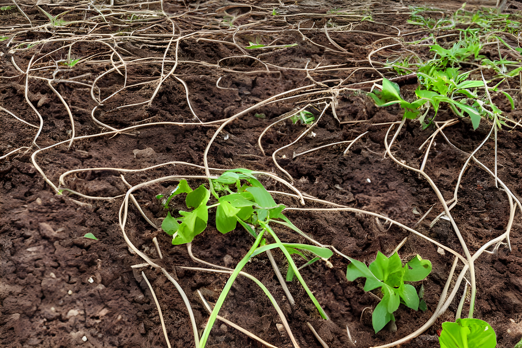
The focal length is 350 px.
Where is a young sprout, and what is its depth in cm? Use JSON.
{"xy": [390, 283], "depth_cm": 47.5}
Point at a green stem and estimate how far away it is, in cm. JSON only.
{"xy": [296, 271], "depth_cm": 46.4}
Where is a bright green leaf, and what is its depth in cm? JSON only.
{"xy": [312, 249], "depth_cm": 47.0}
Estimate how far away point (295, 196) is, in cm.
61.3
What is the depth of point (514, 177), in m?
0.651
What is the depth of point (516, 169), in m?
0.665
